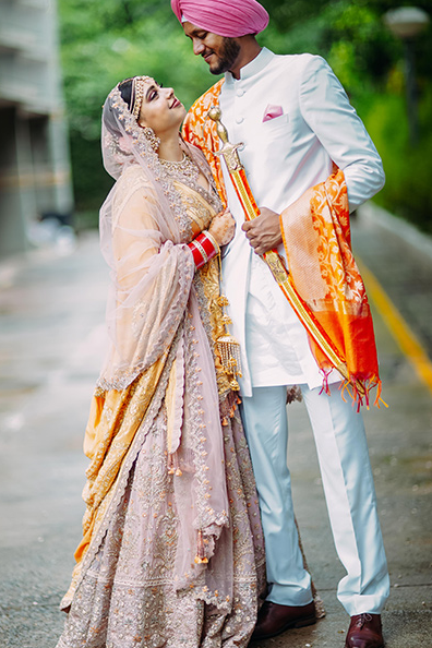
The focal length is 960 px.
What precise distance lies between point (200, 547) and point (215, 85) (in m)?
1.69

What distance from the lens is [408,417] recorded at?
21.6 feet

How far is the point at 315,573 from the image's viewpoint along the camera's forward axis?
4.17m

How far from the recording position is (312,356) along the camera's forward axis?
11.0 feet

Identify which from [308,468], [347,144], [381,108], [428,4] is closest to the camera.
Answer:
[347,144]

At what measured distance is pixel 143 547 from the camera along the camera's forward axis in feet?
10.8

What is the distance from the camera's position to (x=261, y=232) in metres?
3.30

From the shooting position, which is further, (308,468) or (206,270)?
(308,468)

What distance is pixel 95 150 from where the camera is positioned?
3582cm

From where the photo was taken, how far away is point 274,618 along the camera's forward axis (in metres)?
3.54

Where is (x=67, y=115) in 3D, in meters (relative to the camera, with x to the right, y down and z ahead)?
(-5.53, -7.76, 35.59)

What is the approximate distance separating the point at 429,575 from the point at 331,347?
1336mm

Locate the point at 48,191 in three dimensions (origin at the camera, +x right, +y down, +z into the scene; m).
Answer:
(-5.07, -4.02, 29.00)

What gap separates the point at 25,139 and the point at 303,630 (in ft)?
82.5

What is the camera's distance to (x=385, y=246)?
19199 mm

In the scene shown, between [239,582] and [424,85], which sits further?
[424,85]

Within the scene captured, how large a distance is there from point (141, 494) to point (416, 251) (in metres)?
12.4

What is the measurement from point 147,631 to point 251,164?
5.48 ft

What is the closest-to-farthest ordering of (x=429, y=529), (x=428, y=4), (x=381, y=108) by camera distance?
1. (x=429, y=529)
2. (x=428, y=4)
3. (x=381, y=108)

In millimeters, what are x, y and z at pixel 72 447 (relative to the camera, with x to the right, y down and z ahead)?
(-972, 839, 6483)

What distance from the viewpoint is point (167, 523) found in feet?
11.0

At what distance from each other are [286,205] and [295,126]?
0.28 metres

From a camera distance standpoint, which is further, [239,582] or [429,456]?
[429,456]
